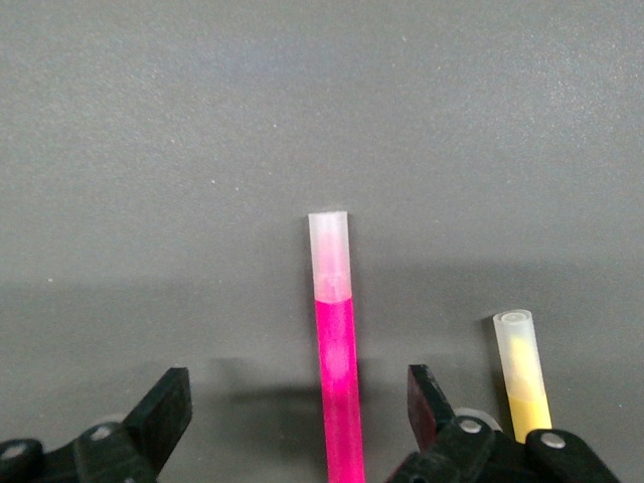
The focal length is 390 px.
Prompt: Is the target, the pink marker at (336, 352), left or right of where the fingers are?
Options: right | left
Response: right

